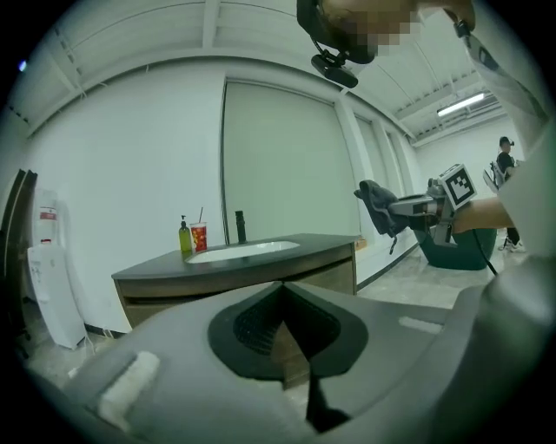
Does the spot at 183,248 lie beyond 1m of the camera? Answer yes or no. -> No.
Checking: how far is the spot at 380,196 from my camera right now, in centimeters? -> 24
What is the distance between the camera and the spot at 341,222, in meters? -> 1.37
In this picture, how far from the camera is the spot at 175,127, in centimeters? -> 70
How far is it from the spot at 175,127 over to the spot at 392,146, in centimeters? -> 356
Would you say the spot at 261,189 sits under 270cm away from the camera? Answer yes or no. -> Yes.
